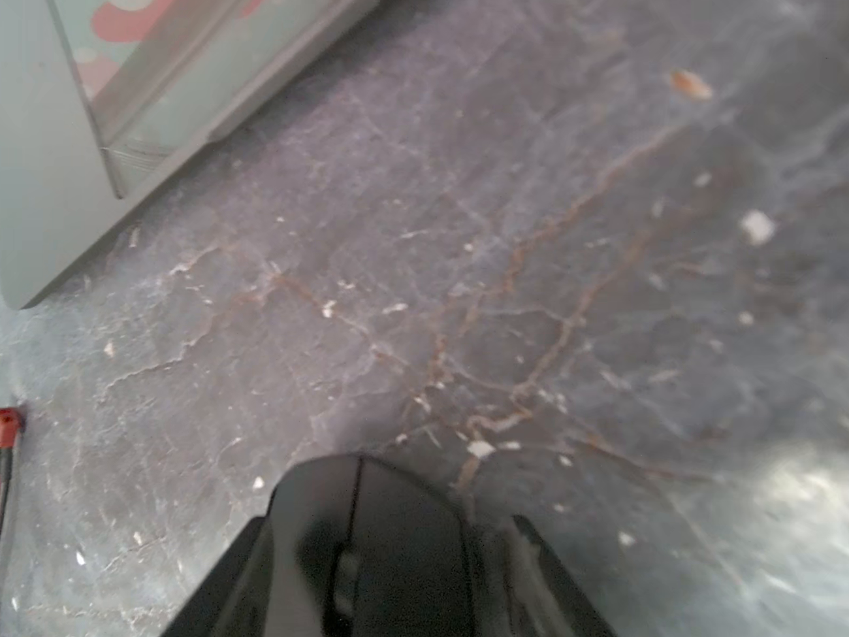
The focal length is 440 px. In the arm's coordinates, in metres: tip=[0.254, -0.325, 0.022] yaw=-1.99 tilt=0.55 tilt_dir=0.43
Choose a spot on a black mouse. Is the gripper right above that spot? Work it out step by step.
Black mouse: at (358, 597)
Where the gripper would land: (384, 544)
Offset right in the picture ≈ 0.000 m
Offset up in the picture ≈ -0.003 m
Picture right, in the arm's axes = (cos(yaw), sin(yaw)) = (cos(-1.99), sin(-1.99)) = (-0.407, -0.913)
Picture up, in the arm's axes = (-sin(yaw), cos(yaw)) = (0.913, -0.407)
Move = offset right * picture right + offset up * picture up = 0.000 * (-0.407, -0.913) + (-0.003) * (0.913, -0.407) = (-0.003, 0.001) m
Goal = tip + move = (0.254, -0.325) + (-0.003, 0.001) = (0.251, -0.324) m
Length of the move = sqrt((-0.003)^2 + 0.001^2) = 0.003 m
Lined up (within 0.02 m)? 0.003 < 0.02, so yes
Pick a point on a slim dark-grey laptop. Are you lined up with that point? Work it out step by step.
Slim dark-grey laptop: at (113, 34)
Where the gripper would land: (384, 544)
Offset right in the picture ≈ -0.097 m
Offset up in the picture ≈ 0.121 m
Picture right, in the arm's axes = (cos(yaw), sin(yaw)) = (cos(-1.99), sin(-1.99)) = (-0.407, -0.913)
Picture up, in the arm's axes = (-sin(yaw), cos(yaw)) = (0.913, -0.407)
Move = offset right * picture right + offset up * picture up = -0.097 * (-0.407, -0.913) + 0.121 * (0.913, -0.407) = (0.150, 0.039) m
Goal = tip + move = (0.254, -0.325) + (0.150, 0.039) = (0.404, -0.286) m
Length of the move = sqrt(0.150^2 + 0.039^2) = 0.155 m
Lined up (within 0.02 m)? 0.155 >= 0.02, so no
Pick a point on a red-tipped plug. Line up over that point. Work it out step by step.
Red-tipped plug: at (5, 426)
Where the gripper would land: (384, 544)
Offset right in the picture ≈ -0.182 m
Offset up in the picture ≈ -0.010 m (as if seen from straight overhead; perspective puts the point's pixel above the landing spot)
Picture right, in the arm's axes = (cos(yaw), sin(yaw)) = (cos(-1.99), sin(-1.99)) = (-0.407, -0.913)
Picture up, in the arm's axes = (-sin(yaw), cos(yaw)) = (0.913, -0.407)
Move = offset right * picture right + offset up * picture up = -0.182 * (-0.407, -0.913) + (-0.010) * (0.913, -0.407) = (0.065, 0.170) m
Goal = tip + move = (0.254, -0.325) + (0.065, 0.170) = (0.319, -0.155) m
Length of the move = sqrt(0.065^2 + 0.170^2) = 0.182 m
Lined up before moving (within 0.02 m)? 0.182 >= 0.02, so no
